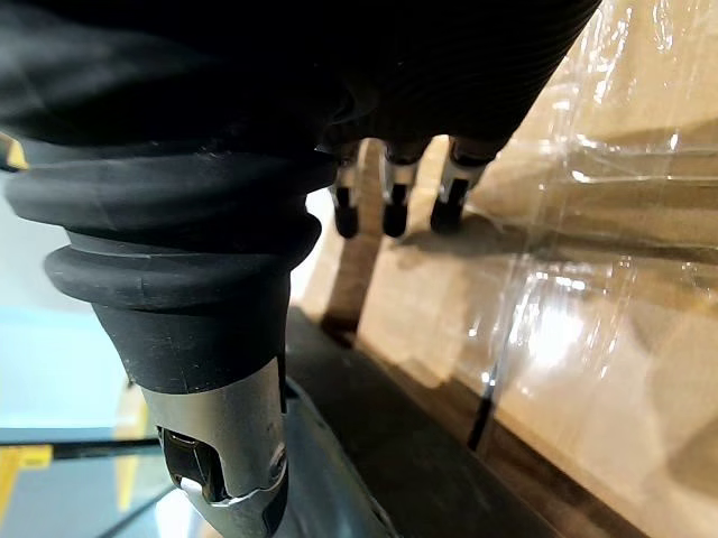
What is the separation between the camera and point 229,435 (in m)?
0.08

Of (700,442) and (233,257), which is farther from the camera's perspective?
(700,442)

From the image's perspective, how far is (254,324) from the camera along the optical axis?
69 millimetres

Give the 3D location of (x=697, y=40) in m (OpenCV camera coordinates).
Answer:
(0.133, -0.093, 0.125)

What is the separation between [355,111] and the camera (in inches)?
2.64

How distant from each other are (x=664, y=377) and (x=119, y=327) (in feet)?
0.57

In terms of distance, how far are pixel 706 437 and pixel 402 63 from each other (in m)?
0.16

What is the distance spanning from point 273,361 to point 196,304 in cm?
2.6

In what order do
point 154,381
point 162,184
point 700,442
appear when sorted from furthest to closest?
point 700,442
point 154,381
point 162,184

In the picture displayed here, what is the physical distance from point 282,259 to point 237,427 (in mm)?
46

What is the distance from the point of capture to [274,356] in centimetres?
7.9

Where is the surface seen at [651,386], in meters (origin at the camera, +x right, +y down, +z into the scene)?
(0.115, 0.040, 0.129)

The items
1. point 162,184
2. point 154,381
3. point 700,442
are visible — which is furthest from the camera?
point 700,442

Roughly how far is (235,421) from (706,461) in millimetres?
157

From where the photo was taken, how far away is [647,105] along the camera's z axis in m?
0.14

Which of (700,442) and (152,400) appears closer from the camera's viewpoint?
(152,400)

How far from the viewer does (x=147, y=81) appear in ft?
0.14

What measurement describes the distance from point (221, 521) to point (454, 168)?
14.8 centimetres

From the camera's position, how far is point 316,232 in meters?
0.07

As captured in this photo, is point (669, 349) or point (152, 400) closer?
point (152, 400)

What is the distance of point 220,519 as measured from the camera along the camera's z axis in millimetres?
94

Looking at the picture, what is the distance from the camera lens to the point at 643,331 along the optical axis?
13.3 centimetres

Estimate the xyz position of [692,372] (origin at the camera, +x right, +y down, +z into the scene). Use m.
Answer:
(0.122, 0.032, 0.120)
